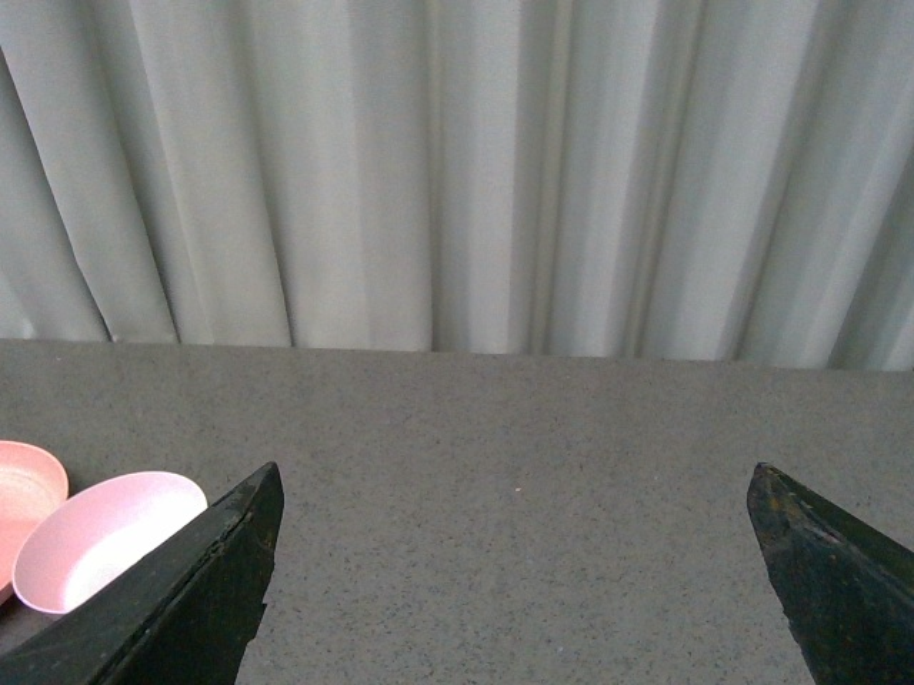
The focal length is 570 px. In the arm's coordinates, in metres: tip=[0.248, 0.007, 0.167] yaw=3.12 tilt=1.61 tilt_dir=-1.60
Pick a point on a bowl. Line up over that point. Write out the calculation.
Bowl: pixel (100, 535)
Where the gripper would land: below the picture
Offset right in the picture: about -0.285 m
Offset up in the picture: about 0.237 m
Picture right, in the arm's axes = (cos(yaw), sin(yaw)) = (cos(3.12), sin(3.12)) = (-1.000, 0.022)
Picture up, in the arm's axes = (-sin(yaw), cos(yaw)) = (-0.022, -1.000)
Move = offset right * picture right + offset up * picture up = -0.285 * (-1.000, 0.022) + 0.237 * (-0.022, -1.000) = (0.280, -0.243) m
Goal = tip + move = (0.248, 0.007) + (0.280, -0.243) = (0.528, -0.236) m
Length of the move = sqrt(0.280^2 + (-0.243)^2) = 0.371 m
Already lined up (within 0.02 m)? 0.371 >= 0.02, so no
